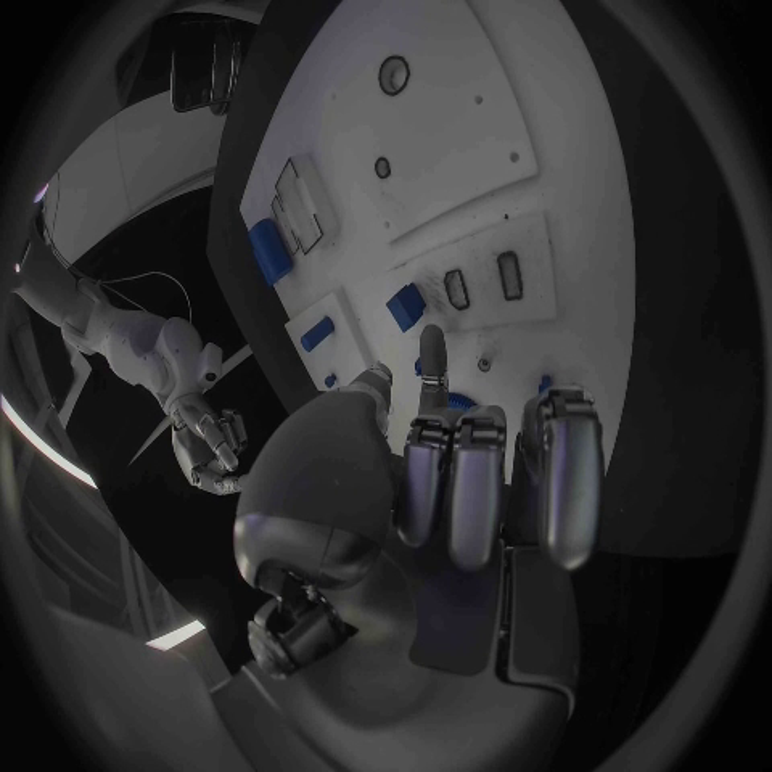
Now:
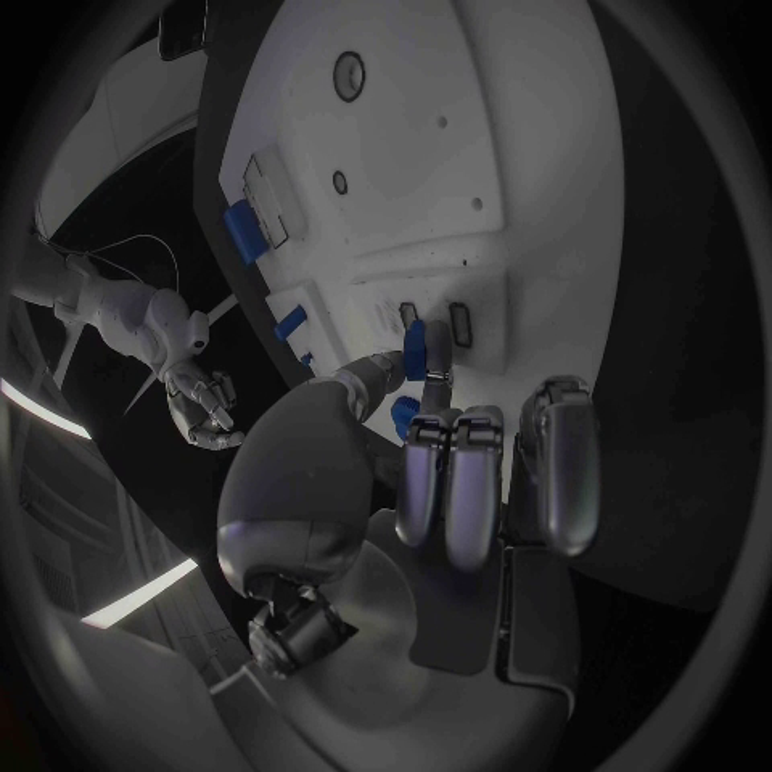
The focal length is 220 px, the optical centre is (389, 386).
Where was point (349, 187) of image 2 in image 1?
[392, 170]
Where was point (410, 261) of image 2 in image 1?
[453, 231]
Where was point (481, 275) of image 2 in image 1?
[524, 219]
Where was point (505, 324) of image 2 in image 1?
[551, 261]
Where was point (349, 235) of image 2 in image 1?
[391, 217]
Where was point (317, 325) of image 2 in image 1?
[345, 332]
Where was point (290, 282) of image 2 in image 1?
[314, 298]
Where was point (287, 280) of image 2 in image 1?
[310, 298]
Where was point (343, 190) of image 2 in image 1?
[385, 174]
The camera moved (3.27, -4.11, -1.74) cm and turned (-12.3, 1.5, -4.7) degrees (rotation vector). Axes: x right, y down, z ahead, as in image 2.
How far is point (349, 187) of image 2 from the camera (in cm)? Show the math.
Match in image 1: (392, 170)
Lens distortion: too large to triangulate
Depth ≈ 10.7 cm
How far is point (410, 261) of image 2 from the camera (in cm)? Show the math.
Match in image 1: (453, 231)
Lens distortion: too large to triangulate
Depth ≈ 12.4 cm
